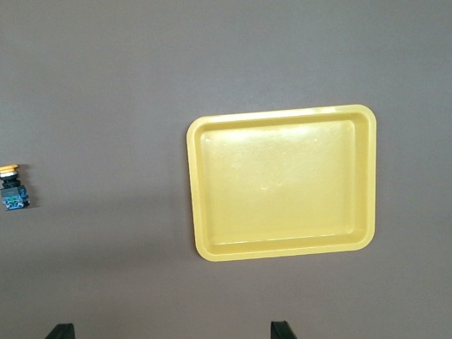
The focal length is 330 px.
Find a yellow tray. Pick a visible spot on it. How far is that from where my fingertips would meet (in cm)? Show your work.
Where the fingertips would meet: at (173, 328), depth: about 16.4 cm
Yellow tray: at (282, 180), depth: about 61.6 cm
Ahead = object depth - fingertip depth = 61.6 - 16.4 = 45.2 cm
Right of the fingertips: about 17.2 cm
Down from the fingertips: about -10.9 cm
Total distance = sqrt(ahead^2 + right^2 + down^2) = sqrt(45.2^2 + 17.2^2 + (-10.9)^2) = 49.6 cm
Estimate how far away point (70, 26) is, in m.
0.567
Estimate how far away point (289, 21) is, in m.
0.565
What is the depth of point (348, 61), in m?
0.577
